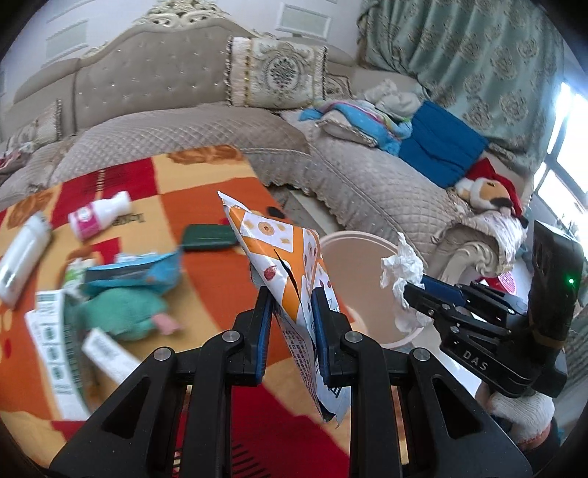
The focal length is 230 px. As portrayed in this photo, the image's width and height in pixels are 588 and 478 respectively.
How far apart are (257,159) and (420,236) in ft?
2.71

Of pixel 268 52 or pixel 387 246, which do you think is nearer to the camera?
pixel 387 246

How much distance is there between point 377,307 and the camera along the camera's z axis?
548mm

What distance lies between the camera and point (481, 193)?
0.73 meters

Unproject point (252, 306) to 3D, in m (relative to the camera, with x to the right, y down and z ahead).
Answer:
(-0.043, 0.075, 0.247)

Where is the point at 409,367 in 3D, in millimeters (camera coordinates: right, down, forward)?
(42, 44, 62)

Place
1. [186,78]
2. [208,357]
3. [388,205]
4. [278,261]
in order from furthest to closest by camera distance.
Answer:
[186,78] > [388,205] > [278,261] > [208,357]

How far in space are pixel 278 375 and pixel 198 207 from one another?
27.7 cm

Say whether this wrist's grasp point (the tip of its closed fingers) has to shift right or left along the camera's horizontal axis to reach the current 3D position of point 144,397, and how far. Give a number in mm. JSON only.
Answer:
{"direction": "left", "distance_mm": 46}

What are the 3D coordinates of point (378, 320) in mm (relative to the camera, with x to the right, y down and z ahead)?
(231, 211, 543)

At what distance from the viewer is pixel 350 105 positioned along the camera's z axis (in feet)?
3.16

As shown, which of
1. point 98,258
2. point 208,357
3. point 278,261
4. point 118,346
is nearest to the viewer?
point 208,357

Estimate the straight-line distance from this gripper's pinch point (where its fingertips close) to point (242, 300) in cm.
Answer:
13.5

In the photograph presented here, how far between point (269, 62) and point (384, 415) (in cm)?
156.2

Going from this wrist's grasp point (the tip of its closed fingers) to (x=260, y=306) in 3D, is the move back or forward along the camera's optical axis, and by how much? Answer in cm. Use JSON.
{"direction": "back", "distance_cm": 3.7}

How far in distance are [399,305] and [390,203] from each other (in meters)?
0.70

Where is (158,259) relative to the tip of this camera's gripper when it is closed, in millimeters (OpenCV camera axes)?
(-115, -18, 42)

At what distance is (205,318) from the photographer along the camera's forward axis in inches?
8.84

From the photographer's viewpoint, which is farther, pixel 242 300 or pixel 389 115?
pixel 389 115

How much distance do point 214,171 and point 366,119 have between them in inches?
33.14

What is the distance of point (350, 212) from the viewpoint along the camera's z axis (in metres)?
0.98

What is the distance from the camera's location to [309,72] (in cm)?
123.2

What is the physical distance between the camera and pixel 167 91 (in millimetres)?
1029

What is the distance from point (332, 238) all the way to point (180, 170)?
0.35 metres

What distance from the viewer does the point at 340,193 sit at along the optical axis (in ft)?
3.37

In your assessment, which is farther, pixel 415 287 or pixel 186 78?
pixel 186 78

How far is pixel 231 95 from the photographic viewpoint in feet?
3.91
